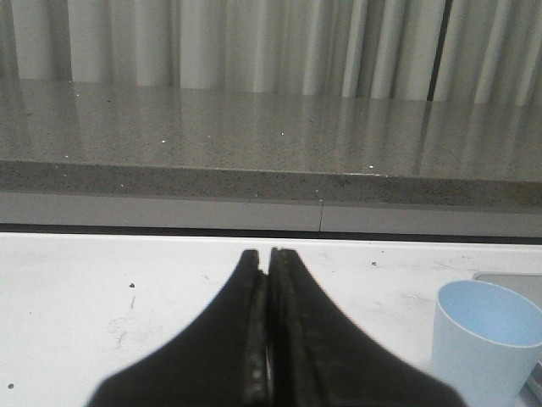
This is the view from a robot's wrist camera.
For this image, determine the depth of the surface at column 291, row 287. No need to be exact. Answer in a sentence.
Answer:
It's roughly 10 centimeters from the lens.
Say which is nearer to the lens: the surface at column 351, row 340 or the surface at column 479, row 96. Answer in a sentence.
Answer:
It's the surface at column 351, row 340.
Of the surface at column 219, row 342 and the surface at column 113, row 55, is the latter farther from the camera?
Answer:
Yes
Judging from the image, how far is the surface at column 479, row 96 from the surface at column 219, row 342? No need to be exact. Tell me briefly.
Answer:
approx 121 centimeters
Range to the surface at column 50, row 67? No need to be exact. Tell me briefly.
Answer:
About 105 centimeters from the camera.
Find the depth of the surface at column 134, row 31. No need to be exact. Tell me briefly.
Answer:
Depth: 100 centimeters.
